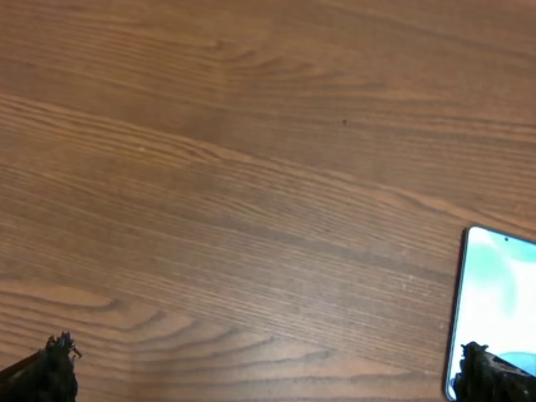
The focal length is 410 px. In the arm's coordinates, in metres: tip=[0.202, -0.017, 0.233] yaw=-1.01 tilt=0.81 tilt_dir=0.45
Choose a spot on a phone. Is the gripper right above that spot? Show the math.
Phone: at (502, 267)
Spot straight below the gripper: (233, 373)
Error right in the picture: about 0.239 m
Error up in the picture: about 0.092 m
Picture right, in the arm's axes = (cos(yaw), sin(yaw)) = (cos(-1.01), sin(-1.01)) = (0.532, -0.847)
Picture up, in the arm's axes = (-sin(yaw), cos(yaw)) = (0.847, 0.532)
Move = error right * picture right + error up * picture up = 0.239 * (0.532, -0.847) + 0.092 * (0.847, 0.532) = (0.205, -0.153) m
New position = tip + move = (0.202, -0.017) + (0.205, -0.153) = (0.407, -0.170) m
Distance to move = sqrt(0.205^2 + (-0.153)^2) = 0.256 m
Lined up (within 0.02 m)? 0.256 >= 0.02, so no
